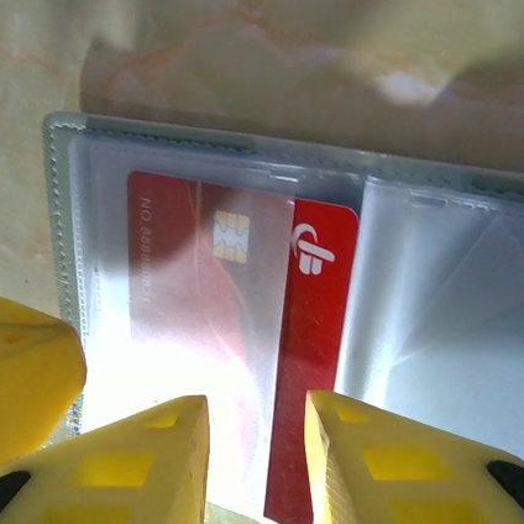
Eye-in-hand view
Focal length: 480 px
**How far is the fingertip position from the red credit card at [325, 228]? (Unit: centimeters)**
3.9 centimeters

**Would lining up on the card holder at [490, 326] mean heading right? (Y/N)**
Y

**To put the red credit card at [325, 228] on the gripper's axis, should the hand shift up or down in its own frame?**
up

